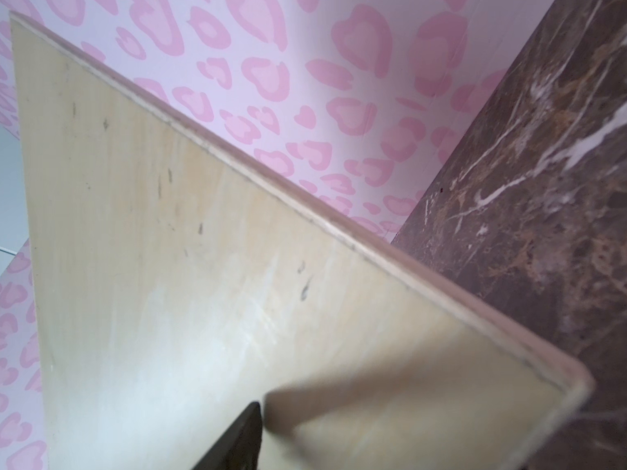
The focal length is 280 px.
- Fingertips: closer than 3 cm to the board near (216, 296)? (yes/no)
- No.
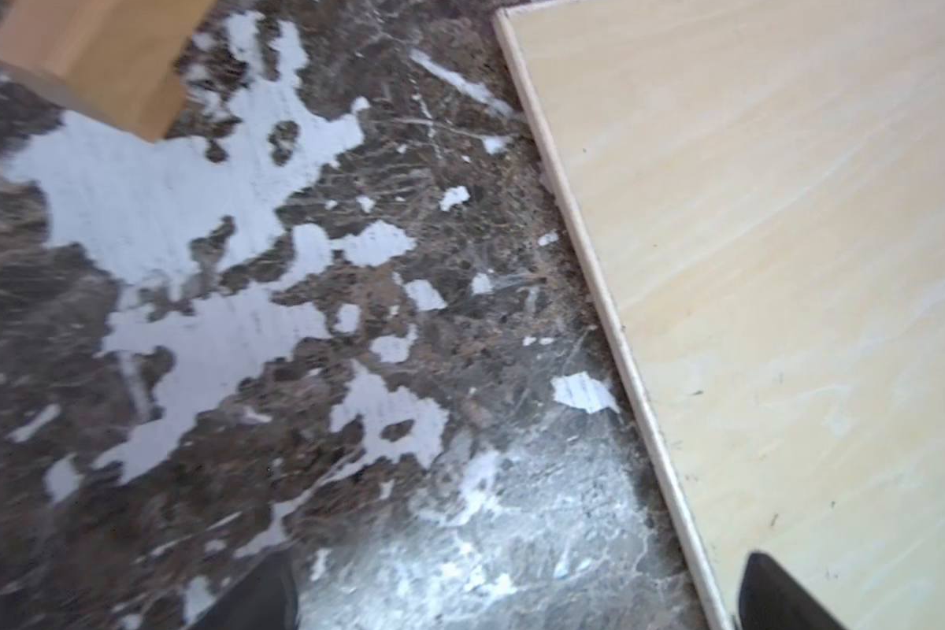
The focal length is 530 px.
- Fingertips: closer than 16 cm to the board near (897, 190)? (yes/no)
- No.
